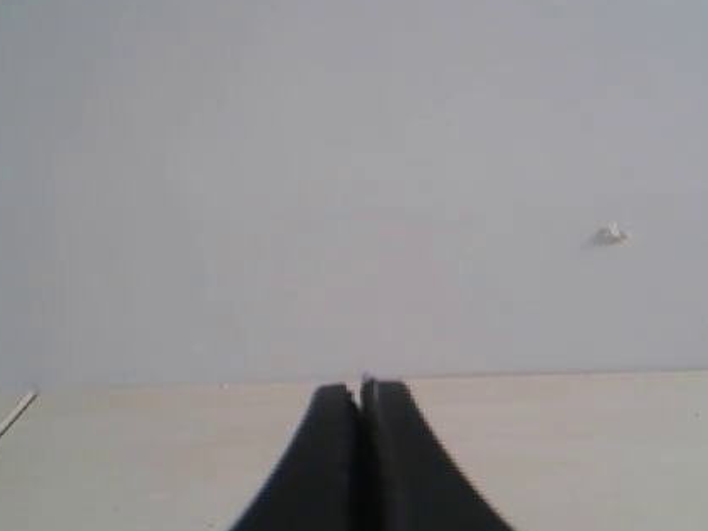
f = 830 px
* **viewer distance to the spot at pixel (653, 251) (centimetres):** 68
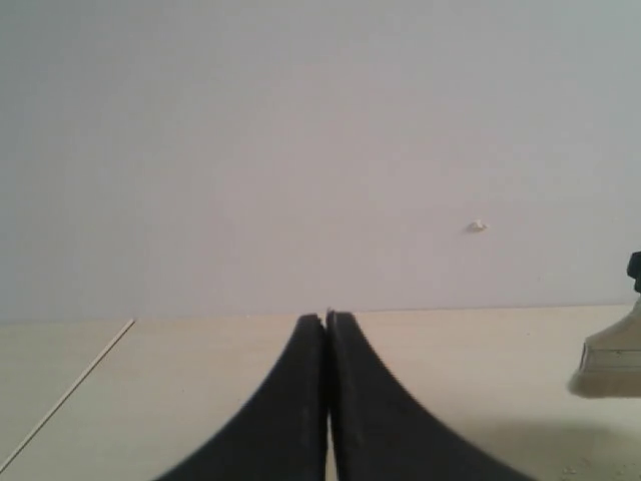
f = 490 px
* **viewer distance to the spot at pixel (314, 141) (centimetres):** 65
